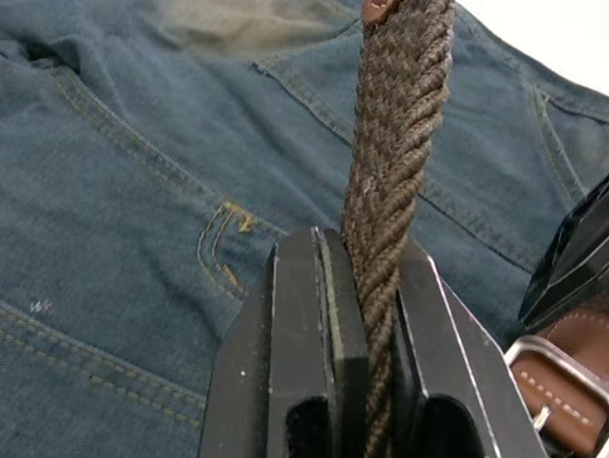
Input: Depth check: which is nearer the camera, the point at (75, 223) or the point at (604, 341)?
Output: The point at (604, 341)
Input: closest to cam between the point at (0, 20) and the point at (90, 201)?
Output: The point at (90, 201)
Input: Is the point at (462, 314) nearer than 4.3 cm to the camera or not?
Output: No
